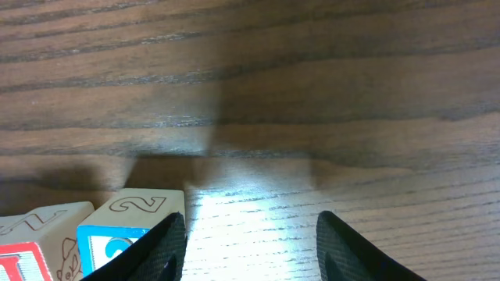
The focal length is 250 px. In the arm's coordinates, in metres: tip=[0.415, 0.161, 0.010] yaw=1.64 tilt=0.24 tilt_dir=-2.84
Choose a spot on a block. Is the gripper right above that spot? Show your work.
Block: pixel (122, 221)
Where the gripper would land: (249, 207)
Gap right in the picture: about -0.045 m
Gap up in the picture: about 0.005 m, after correcting for the viewing angle (in raw pixels, the point is below the landing spot)
Picture right, in the arm's axes = (cos(yaw), sin(yaw)) = (cos(1.64), sin(1.64)) = (-0.069, 0.998)
Picture up, in the arm's axes = (-sin(yaw), cos(yaw)) = (-0.998, -0.069)
Move = gap right * picture right + gap up * picture up = -0.045 * (-0.069, 0.998) + 0.005 * (-0.998, -0.069) = (-0.002, -0.045) m
New position = tip + move = (0.415, 0.161) + (-0.002, -0.045) = (0.413, 0.116) m
Distance to move = sqrt((-0.002)^2 + (-0.045)^2) = 0.045 m
Lined up (within 0.02 m)? 0.045 >= 0.02, so no
